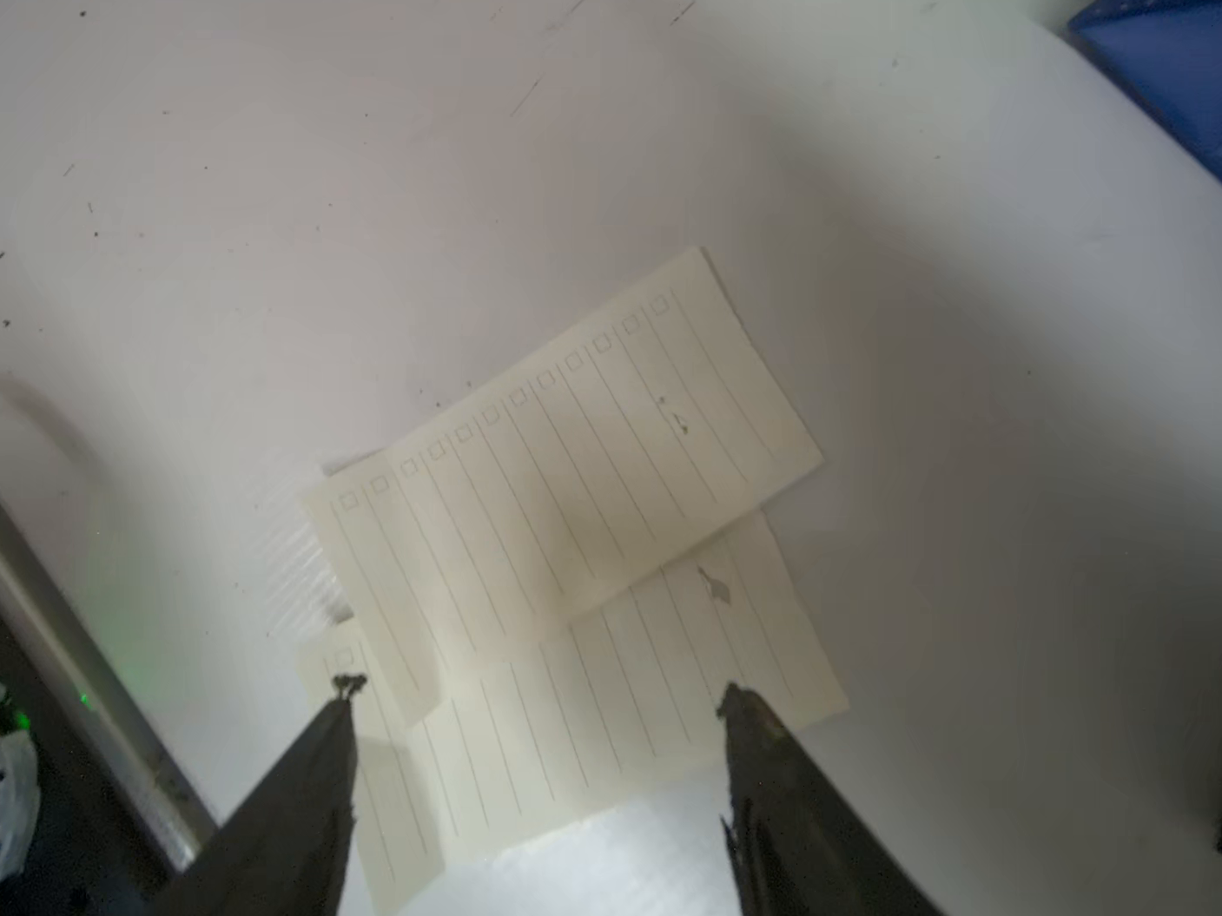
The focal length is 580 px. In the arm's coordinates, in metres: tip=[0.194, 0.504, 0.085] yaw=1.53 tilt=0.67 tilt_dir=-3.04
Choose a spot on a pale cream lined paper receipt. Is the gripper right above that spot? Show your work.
Pale cream lined paper receipt: at (595, 461)
Where the gripper would land: (561, 647)
Error right in the picture ~ 0.010 m
Error up in the picture ~ 0.049 m
Picture right, in the arm's axes = (cos(yaw), sin(yaw)) = (cos(1.53), sin(1.53)) = (0.041, 0.999)
Picture up, in the arm's axes = (-sin(yaw), cos(yaw)) = (-0.999, 0.041)
Move = error right * picture right + error up * picture up = 0.010 * (0.041, 0.999) + 0.049 * (-0.999, 0.041) = (-0.049, 0.012) m
Target = tip + move = (0.194, 0.504) + (-0.049, 0.012) = (0.145, 0.516) m
Distance to move = sqrt((-0.049)**2 + 0.012**2) = 0.050 m
Lined up (within 0.02 m)? 0.050 >= 0.02, so no
